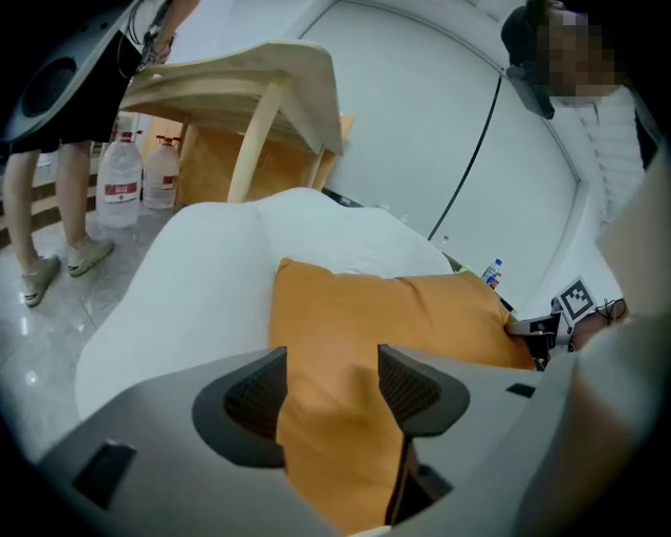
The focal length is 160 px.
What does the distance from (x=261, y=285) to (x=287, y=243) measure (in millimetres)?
104

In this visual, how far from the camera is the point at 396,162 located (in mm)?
974

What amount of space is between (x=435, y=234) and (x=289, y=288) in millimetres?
1330

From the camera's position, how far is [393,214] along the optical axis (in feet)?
3.705

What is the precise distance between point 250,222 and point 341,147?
75.0 centimetres

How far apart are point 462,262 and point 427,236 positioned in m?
0.461

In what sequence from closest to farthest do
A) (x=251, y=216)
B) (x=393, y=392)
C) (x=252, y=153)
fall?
(x=393, y=392) → (x=251, y=216) → (x=252, y=153)

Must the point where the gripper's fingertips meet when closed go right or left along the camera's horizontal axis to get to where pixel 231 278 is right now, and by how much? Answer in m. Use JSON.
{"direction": "left", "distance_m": 0.143}

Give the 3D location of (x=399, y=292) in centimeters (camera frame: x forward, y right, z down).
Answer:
(25.0, 10.9, 3.3)

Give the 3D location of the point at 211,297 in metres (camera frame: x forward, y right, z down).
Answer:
(0.159, -0.144, 0.030)

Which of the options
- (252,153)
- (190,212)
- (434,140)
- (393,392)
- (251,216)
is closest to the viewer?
(393,392)

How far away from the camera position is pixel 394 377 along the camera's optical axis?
9.4cm

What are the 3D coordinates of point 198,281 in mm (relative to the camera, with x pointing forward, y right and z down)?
(154, -159, 11)

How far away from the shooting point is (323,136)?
611 mm

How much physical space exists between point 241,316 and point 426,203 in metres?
1.341

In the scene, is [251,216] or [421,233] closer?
[251,216]

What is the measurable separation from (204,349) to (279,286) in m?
0.131

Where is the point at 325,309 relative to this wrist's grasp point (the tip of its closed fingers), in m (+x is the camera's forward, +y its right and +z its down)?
(0.091, -0.018, -0.004)

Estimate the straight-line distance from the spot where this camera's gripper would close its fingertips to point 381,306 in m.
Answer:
0.123

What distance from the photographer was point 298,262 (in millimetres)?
274

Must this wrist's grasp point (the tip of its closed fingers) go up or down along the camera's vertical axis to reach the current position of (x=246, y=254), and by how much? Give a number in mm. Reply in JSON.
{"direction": "up", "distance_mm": 80}

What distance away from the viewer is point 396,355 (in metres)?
0.096

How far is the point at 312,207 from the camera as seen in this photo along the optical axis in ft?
1.157

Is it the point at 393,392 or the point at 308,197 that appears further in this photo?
the point at 308,197

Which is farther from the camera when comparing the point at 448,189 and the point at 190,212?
the point at 448,189

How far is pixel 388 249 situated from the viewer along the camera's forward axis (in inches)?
17.66

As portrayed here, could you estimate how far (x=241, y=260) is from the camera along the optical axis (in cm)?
21.0
